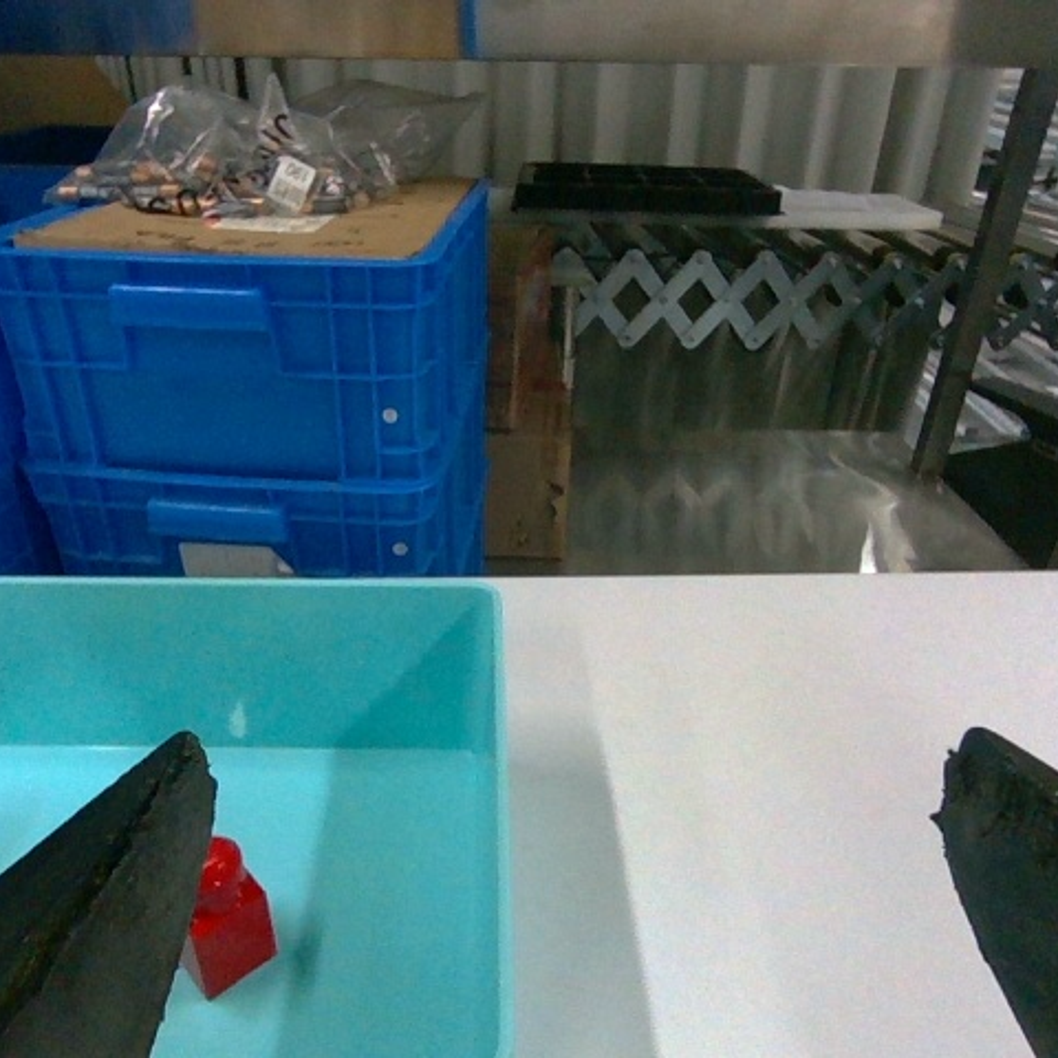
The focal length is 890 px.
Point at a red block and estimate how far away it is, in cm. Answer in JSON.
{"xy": [232, 922], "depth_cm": 33.5}
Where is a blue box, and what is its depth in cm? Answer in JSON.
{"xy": [428, 660], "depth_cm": 43.8}
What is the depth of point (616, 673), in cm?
53.3
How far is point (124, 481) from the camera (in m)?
0.656
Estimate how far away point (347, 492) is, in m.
0.644
